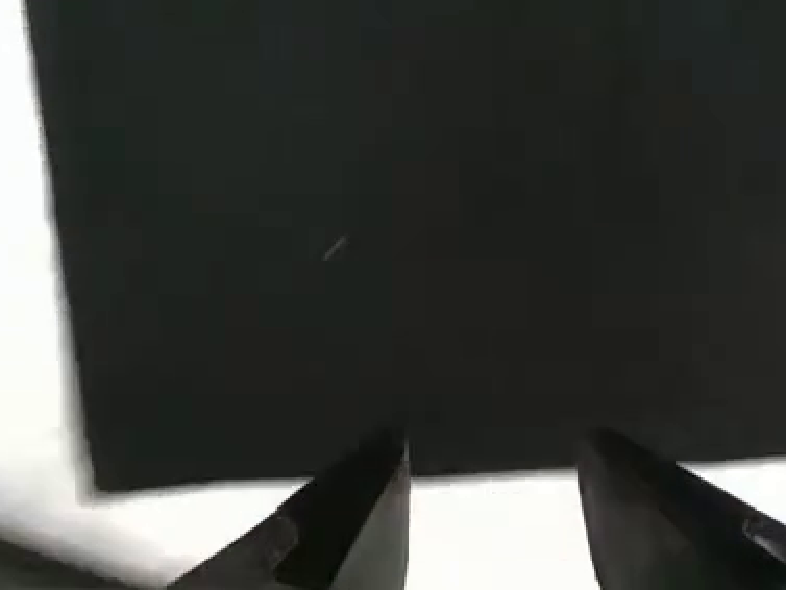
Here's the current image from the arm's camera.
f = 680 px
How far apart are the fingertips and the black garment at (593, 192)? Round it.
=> 3 inches
